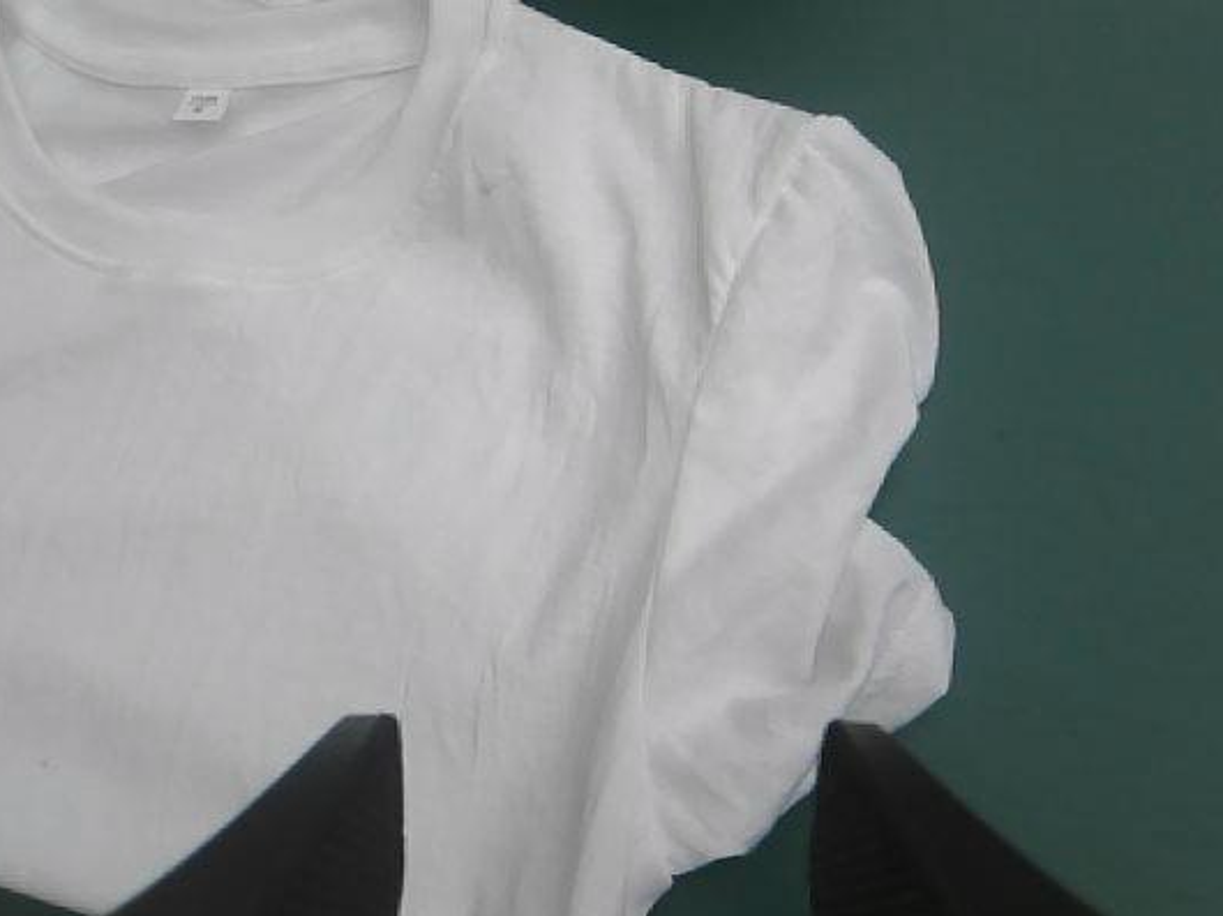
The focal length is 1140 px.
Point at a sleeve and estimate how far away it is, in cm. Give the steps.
Location: (794, 621)
Endpoints: (799, 139), (799, 797)
Size in the image = 797 - 139 = 658 px
True size ≈ 17.8 cm
Depth = focal length * true size / size in the image = 1140 * 17.8 / 658 = 30.8 cm
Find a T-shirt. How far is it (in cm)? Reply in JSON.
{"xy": [441, 363], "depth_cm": 34.4}
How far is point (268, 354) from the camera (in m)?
0.353
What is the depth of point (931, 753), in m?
0.303
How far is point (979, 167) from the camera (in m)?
0.338
